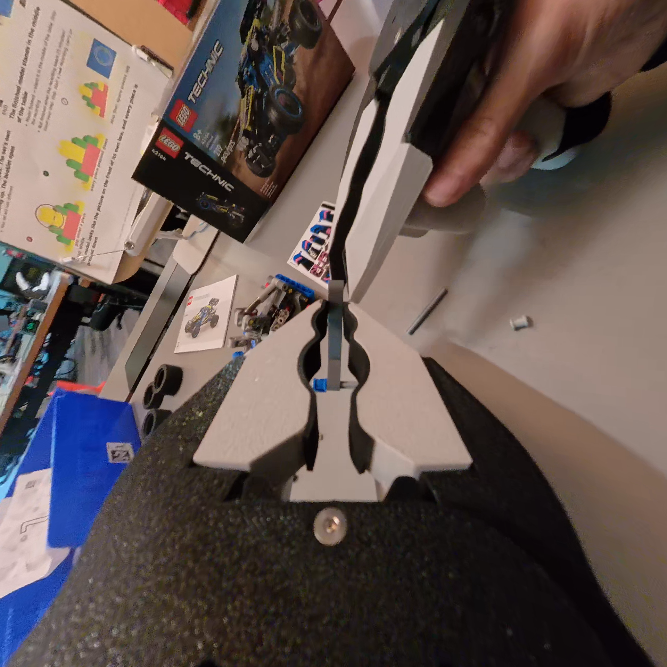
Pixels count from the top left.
camera depth of the spot at (20, 172):
34.1 centimetres.
the spot at (373, 38) range from camera:
34.3 centimetres.
the spot at (495, 409)-the spot at (67, 231) closer to camera:
The spot at (495, 409).
the spot at (646, 109)/the spot at (135, 123) closer to camera:
The spot at (646, 109).
